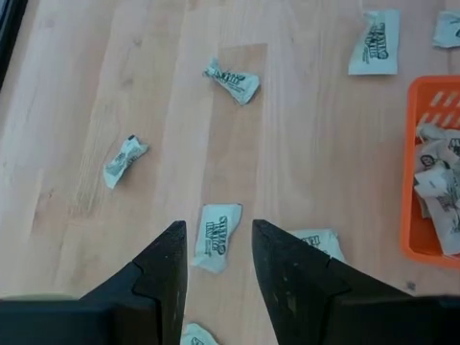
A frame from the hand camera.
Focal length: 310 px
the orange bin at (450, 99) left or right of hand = right
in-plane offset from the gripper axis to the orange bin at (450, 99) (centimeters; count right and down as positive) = 15.8, -3.4
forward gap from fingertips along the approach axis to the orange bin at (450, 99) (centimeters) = 10.7
